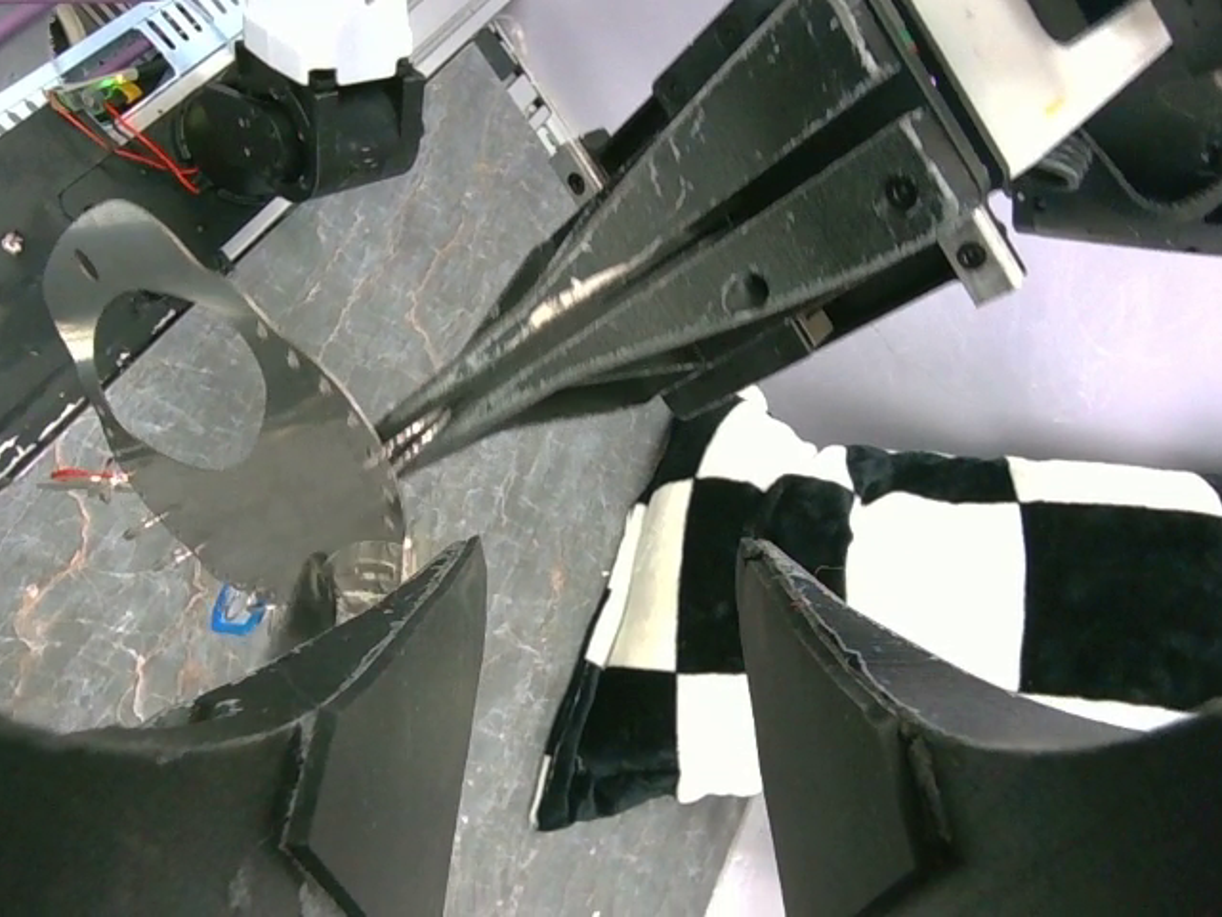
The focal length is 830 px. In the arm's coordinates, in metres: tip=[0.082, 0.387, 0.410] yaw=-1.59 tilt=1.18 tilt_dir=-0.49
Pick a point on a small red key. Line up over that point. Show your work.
Small red key: pixel (90, 476)
Where the gripper would land: (34, 532)
Error right in the image ≈ 0.021 m
Error up in the image ≈ 0.028 m
Image right, in the arm's axes = (cos(yaw), sin(yaw)) = (cos(-1.59), sin(-1.59)) = (-0.019, -1.000)
Image up, in the arm's axes = (-sin(yaw), cos(yaw)) = (1.000, -0.019)
Move = error right × image right + error up × image up = 0.021 × (-0.019, -1.000) + 0.028 × (1.000, -0.019) = (0.028, -0.022) m
Target = tip + move = (0.082, 0.387) + (0.028, -0.022) = (0.110, 0.365) m
Length of the move = √(0.028² + (-0.022)²) = 0.036 m
Lined up before the move (within 0.02 m)? 0.036 ≥ 0.02, so no
